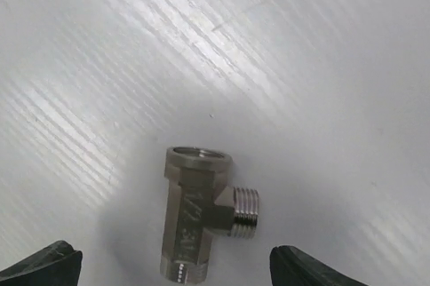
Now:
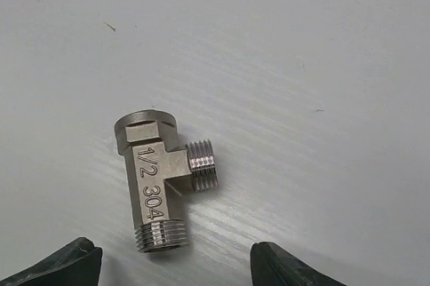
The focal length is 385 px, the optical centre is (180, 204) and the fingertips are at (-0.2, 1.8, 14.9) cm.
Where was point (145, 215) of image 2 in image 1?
[176, 255]
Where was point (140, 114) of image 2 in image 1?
[197, 161]
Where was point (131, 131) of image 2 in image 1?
[183, 173]
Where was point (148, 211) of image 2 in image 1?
[180, 253]
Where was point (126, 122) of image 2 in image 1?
[181, 162]
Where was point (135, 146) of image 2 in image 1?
[183, 188]
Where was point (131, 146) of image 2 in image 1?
[179, 187]
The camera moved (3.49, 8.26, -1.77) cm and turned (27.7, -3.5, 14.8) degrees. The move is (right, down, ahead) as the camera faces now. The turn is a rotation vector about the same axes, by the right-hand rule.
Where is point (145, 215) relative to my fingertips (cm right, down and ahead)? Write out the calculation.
Match in image 1: (176, 255)
Lens distortion: small
Corrected for the turn = (176, 255) rotated by (-27.7, 3.5, -14.8) degrees = (245, 470)
Parallax in y = 470 - 215 = 255 px
Pixels from centre = 470 - 204 = 266 px
Depth = (focal length * move down - pixels from centre * move ahead) / parallax = (385 * 8.26 - 266 * (-1.77)) / 255 = (3180.1 - (-470.82)) / 255 = 3650.92 / 255 = 14.3 cm
Right of the camera = (x - centre x) * depth / focal length = (145 - 180) * 14.3 / 385 = -1.3 cm
Down from the camera = (y - centre y) * depth / focal length = (215 - 204) * 14.3 / 385 = 0.4 cm
From the fingertips = (right, down, depth) - fingertips = (-1.3, 0.4, 14.3) - (-0.2, 1.8, 14.9) = (-1.1, -1.4, -0.6) cm
Would the fingertips close on that exact spot? maybe
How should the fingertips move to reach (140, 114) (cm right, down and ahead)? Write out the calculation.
Match in image 1: (197, 161)
Lens distortion: small
Corrected for the turn = (197, 161) rotated by (-27.7, 3.5, -14.8) degrees = (236, 346)
Parallax in y = 346 - 114 = 232 px
Pixels from centre = 346 - 204 = 142 px
Depth = (focal length * move down - pixels from centre * move ahead) / parallax = (385 * 8.26 - 142 * (-1.77)) / 232 = (3180.1 - (-251.34)) / 232 = 3431.44 / 232 = 14.8 cm
Right of the camera = (x - centre x) * depth / focal length = (140 - 180) * 14.8 / 385 = -1.5 cm
Down from the camera = (y - centre y) * depth / focal length = (114 - 204) * 14.8 / 385 = -3.5 cm
From the fingertips = (right, down, depth) - fingertips = (-1.5, -3.5, 14.8) - (-0.2, 1.8, 14.9) = (-1.3, -5.3, -0.1) cm
Would the fingertips close on that exact spot? no
